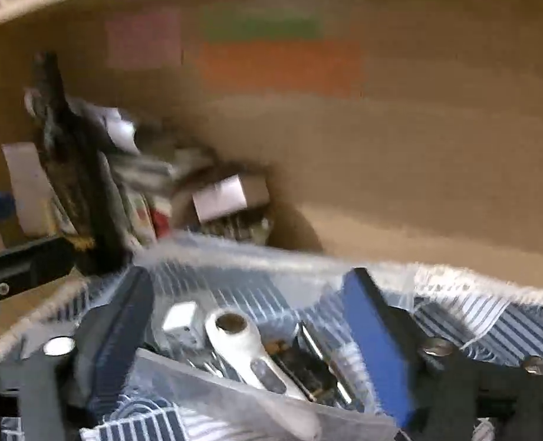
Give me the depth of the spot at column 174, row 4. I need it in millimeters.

It's about 403 mm away.

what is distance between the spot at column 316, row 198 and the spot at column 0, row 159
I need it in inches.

Best guess: 17.7 in.

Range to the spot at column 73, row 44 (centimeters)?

Maybe 48.6 cm.

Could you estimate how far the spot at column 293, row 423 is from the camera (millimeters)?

Around 226 mm.

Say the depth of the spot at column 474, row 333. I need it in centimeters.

32.8 cm or so.

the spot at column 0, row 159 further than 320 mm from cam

yes

